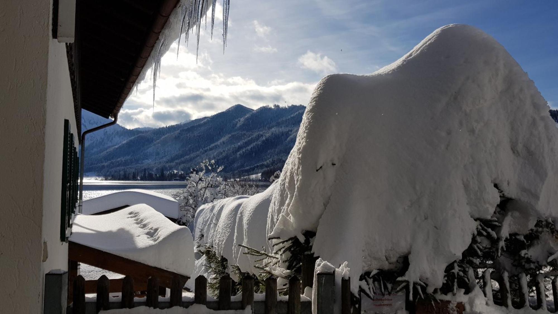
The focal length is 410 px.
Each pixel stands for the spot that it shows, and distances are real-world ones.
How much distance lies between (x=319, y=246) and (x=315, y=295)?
70cm

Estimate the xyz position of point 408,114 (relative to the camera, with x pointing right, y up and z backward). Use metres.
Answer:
(1.10, 0.36, -3.51)

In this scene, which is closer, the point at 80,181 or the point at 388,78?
the point at 388,78

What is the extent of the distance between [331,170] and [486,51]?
1774 mm

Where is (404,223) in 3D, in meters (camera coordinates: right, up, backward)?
(0.99, -0.52, -3.26)

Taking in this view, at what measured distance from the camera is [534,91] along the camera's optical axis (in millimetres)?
3754

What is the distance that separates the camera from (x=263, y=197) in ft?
23.5

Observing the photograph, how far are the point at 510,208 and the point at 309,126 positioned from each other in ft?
6.12

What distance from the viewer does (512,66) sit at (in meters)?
3.70

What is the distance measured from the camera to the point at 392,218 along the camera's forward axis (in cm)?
328

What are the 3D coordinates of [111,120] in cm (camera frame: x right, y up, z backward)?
(-321, 70, -790)

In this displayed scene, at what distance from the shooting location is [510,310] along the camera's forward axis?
11.2 feet

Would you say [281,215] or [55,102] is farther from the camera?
[281,215]

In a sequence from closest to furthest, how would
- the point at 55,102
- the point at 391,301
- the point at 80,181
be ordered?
1. the point at 55,102
2. the point at 391,301
3. the point at 80,181

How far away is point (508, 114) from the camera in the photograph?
362 centimetres

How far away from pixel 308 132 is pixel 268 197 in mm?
3708

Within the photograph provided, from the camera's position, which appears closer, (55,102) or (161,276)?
(55,102)

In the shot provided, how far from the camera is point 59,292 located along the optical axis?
6.64 feet

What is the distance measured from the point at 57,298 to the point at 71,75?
272cm

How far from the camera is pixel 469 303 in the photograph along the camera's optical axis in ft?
10.9

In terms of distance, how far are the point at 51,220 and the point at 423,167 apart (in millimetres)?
2688

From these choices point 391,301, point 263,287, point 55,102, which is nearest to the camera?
point 55,102

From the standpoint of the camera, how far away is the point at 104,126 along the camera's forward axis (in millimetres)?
8234
